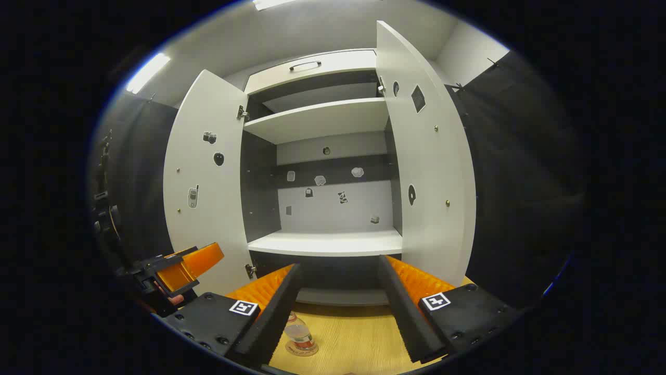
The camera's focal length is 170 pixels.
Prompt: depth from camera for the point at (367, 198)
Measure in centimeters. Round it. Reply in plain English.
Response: Looking through the camera, the point at (367, 198) is about 68 cm away.

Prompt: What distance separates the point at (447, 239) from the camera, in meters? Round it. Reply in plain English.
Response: From the viewpoint of this photo, the point at (447, 239) is 0.15 m away.

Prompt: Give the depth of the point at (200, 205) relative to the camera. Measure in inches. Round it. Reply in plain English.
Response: The point at (200, 205) appears at a camera distance of 12 in.

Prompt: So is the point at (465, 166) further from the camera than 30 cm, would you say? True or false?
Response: False

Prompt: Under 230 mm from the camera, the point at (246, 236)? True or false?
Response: False

